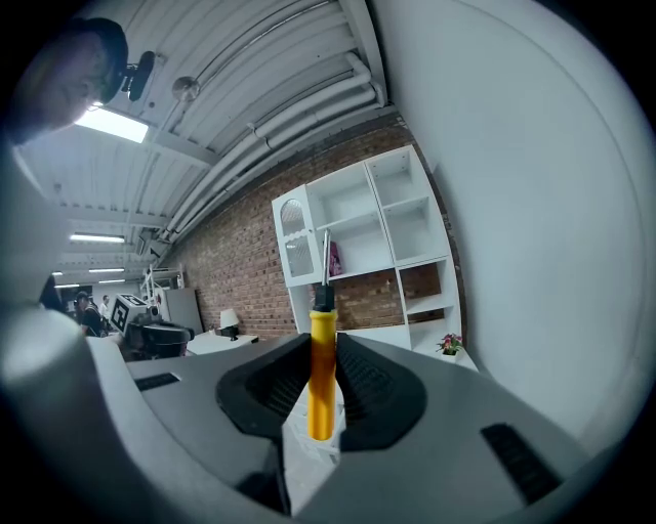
nearer item, the point at column 282, row 305 vs the point at column 408, row 219 ... point at column 408, row 219
line length the point at column 282, row 305 to the point at column 245, row 265 (inches) ... 26.7
the point at column 245, row 265 or the point at column 272, row 356 nearer camera ... point at column 272, row 356
direct distance the point at column 300, row 207–the point at column 272, row 356 (inches) ... 40.6
the point at column 217, row 248 distance from lens (inches) ... 75.4
the point at column 217, row 248 distance from the point at column 408, row 219 (inches) ... 91.9
the point at column 377, row 248 range from camera (inches) ... 41.8
viewer distance to the point at column 300, row 207 (inches) ... 39.2
